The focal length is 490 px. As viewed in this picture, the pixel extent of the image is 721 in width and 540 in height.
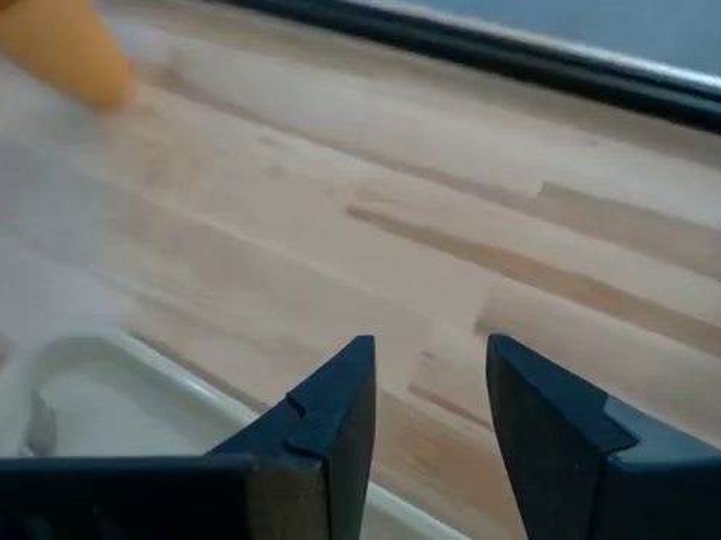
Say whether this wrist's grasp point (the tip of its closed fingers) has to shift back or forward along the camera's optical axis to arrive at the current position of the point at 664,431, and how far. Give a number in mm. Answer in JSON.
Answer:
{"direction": "back", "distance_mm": 46}

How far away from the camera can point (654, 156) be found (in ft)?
1.004

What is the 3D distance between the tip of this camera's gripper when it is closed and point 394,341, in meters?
0.200

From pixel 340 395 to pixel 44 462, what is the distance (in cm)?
4.4

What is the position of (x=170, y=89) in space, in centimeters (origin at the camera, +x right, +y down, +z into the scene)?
(-15.8, -15.1, 41.7)

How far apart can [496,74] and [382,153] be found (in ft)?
0.338

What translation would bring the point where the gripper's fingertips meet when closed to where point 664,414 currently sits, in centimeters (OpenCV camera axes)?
(15.1, 6.2, 15.0)

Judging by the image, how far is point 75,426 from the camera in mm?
333

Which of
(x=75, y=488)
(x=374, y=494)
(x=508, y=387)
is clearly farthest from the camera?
(x=374, y=494)

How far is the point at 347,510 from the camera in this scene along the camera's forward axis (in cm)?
7.3

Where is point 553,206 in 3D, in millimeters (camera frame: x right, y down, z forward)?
(126, -42, 311)

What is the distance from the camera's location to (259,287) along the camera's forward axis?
33.9 cm

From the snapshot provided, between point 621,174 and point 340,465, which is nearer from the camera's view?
point 340,465

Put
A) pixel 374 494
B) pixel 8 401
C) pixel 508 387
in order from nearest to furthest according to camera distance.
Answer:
pixel 508 387
pixel 374 494
pixel 8 401

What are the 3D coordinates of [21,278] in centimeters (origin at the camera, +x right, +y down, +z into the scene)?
(-25.7, 0.6, 38.6)

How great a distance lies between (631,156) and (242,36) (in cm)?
32.4

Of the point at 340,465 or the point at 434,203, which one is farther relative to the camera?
the point at 434,203

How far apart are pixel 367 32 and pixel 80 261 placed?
0.282 metres

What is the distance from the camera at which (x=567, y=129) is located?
326 millimetres

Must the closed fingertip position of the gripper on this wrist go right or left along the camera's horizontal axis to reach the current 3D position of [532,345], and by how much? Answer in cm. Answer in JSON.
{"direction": "right", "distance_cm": 8.6}

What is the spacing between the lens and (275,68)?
0.400 meters

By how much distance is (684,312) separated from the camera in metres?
0.272

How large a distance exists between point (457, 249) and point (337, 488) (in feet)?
0.867

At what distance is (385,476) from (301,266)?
0.477 ft

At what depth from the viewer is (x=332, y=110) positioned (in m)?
0.374

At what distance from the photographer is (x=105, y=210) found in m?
0.390

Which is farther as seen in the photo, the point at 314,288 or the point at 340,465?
the point at 314,288
